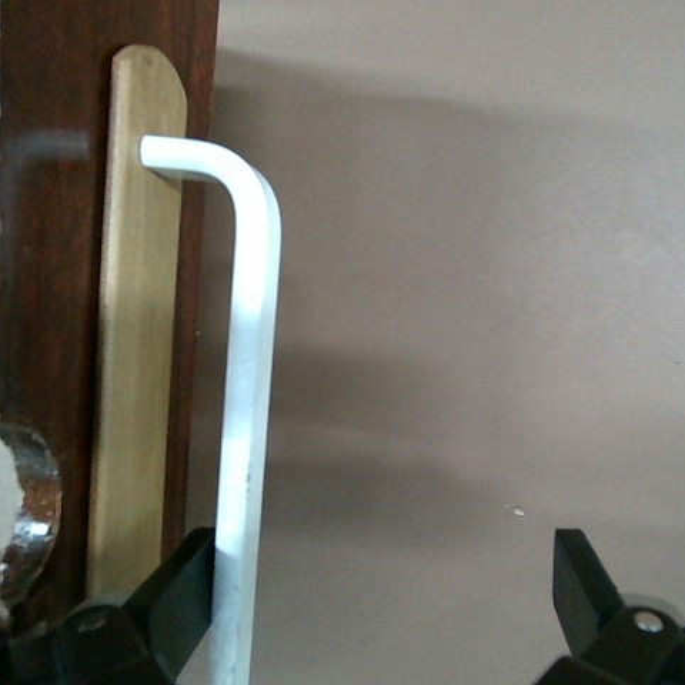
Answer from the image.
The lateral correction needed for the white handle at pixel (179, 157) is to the left.
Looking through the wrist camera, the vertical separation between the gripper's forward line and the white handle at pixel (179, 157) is 11.1 centimetres up.
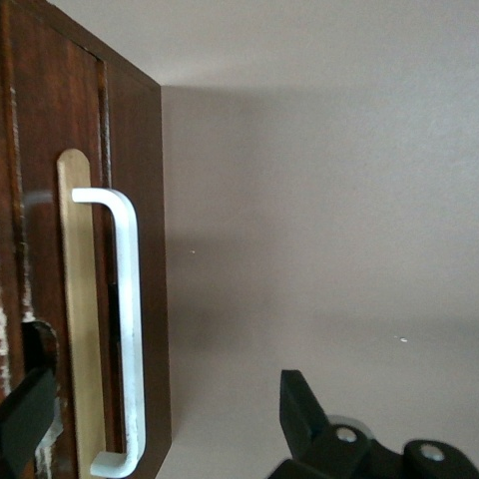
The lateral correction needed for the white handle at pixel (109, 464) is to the left.
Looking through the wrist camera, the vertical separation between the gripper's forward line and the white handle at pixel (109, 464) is 6.8 centimetres down.
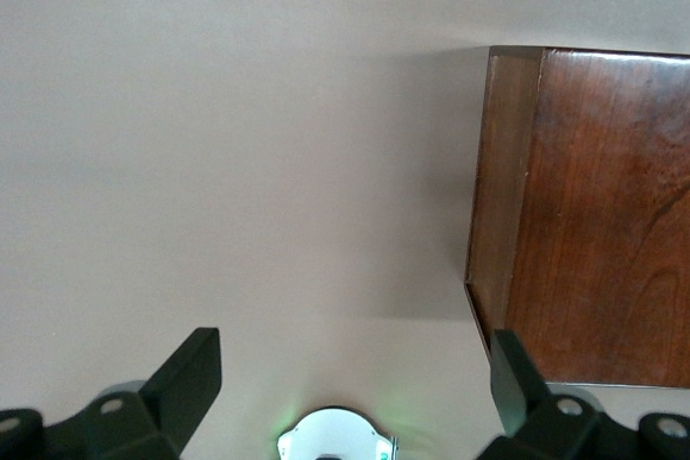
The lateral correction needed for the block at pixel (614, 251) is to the right.
